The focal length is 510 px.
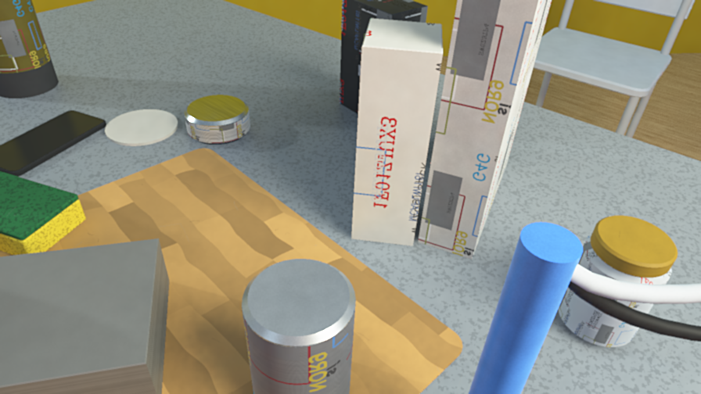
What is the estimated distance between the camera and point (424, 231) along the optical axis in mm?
526

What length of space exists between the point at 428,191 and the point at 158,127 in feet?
1.332

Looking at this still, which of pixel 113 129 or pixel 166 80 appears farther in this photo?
pixel 166 80

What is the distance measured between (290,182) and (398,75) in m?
0.239

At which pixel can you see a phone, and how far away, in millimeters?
(47,141), 651 millimeters

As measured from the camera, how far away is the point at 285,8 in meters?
2.673

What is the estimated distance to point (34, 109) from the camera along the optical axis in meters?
0.732

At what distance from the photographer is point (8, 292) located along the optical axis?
0.391 metres

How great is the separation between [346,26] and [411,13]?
3.92 inches

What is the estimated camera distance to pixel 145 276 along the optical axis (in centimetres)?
41.0

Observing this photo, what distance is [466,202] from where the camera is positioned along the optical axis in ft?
1.588

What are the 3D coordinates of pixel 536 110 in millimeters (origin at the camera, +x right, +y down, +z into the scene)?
(289, -135, 791)

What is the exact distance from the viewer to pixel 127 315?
1.243ft

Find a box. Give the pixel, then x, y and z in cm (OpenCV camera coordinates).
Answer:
(394, 127), at (3.9, -6.2, 45.1)

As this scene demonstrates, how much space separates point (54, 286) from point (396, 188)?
30.2cm

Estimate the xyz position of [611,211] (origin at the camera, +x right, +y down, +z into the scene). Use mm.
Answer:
(305, 17, 595)

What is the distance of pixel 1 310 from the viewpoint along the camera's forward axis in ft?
1.239

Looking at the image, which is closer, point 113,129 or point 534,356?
point 534,356

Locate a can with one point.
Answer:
(217,119)

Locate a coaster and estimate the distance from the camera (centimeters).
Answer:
(141, 127), 69.5 centimeters

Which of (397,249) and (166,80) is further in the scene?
(166,80)
